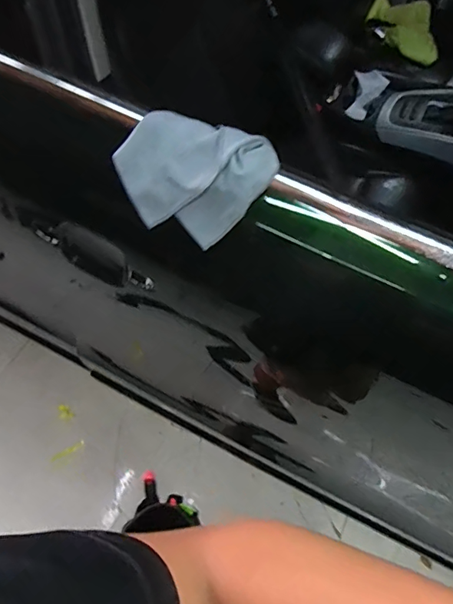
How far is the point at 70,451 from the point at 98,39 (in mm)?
1192

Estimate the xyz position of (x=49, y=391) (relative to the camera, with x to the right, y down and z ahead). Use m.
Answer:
(-0.585, 0.298, 1.511)

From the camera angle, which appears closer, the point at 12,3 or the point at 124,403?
the point at 12,3

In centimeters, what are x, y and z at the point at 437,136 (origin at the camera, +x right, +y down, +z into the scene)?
(53.6, -42.0, 117.1)

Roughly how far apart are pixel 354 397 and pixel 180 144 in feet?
2.23

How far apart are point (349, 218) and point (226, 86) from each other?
113.6 centimetres

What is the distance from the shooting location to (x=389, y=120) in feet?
4.00

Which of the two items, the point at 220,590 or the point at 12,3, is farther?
the point at 12,3

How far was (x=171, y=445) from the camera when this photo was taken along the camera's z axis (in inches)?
56.25

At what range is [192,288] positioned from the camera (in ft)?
3.62

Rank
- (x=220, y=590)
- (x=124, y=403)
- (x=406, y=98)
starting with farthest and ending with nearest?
1. (x=124, y=403)
2. (x=406, y=98)
3. (x=220, y=590)

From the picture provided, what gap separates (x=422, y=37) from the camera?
1.45 metres

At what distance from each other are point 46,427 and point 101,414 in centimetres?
18.5

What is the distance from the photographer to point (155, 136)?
1.750ft

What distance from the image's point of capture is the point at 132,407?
4.820ft

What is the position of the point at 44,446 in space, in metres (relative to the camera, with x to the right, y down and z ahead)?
(-0.582, 0.463, 1.459)

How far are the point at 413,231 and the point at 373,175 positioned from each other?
0.79 metres

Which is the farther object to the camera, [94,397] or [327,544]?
[94,397]

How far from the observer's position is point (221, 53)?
4.437 feet

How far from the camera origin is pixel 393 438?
0.93 meters

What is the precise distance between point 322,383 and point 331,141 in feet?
2.25

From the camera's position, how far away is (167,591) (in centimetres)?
22.6

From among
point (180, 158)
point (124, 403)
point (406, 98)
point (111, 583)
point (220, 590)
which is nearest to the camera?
point (111, 583)
